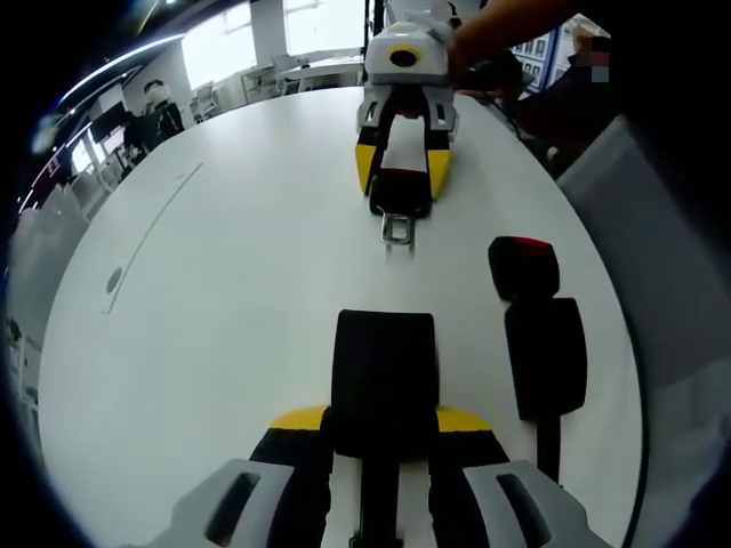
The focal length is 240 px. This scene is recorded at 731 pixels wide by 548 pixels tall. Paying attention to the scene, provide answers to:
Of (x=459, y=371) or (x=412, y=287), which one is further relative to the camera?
(x=412, y=287)

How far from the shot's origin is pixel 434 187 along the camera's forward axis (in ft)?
0.640

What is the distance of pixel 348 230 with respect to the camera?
192 mm

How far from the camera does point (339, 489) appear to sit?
10.0cm

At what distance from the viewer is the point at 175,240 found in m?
0.196

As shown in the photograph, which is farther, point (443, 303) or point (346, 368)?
point (443, 303)

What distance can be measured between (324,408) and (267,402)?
0.051 m

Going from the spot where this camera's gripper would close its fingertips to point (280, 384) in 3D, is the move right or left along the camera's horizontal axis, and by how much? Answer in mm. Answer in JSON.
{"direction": "left", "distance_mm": 62}

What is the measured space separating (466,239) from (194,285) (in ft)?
0.774

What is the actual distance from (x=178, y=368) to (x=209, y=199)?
0.669ft

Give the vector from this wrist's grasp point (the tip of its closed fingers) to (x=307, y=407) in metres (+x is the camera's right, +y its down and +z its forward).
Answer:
(-0.043, 0.008, 0.009)

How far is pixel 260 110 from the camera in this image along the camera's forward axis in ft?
1.421

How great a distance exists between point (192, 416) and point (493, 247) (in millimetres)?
246

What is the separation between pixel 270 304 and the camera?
6.20 inches

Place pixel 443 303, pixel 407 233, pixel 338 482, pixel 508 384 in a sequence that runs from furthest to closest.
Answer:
1. pixel 407 233
2. pixel 443 303
3. pixel 508 384
4. pixel 338 482

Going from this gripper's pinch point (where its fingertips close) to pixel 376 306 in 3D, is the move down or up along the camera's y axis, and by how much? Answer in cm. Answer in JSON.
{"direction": "up", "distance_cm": 4.9}

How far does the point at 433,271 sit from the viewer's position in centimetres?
17.2

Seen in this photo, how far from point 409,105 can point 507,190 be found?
149mm

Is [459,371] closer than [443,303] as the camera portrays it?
Yes

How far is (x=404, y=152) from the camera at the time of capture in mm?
262

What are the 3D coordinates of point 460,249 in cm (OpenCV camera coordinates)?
(6.7, -3.4, 18.3)

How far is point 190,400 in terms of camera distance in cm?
11.9

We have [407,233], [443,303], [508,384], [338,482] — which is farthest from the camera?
[407,233]

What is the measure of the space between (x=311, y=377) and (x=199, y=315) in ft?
0.350

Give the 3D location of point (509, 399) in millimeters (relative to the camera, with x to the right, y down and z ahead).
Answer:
(84, 67, 125)

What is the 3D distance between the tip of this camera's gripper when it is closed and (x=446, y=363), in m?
0.047

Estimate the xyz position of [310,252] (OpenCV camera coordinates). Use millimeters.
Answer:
(-51, -30, 180)
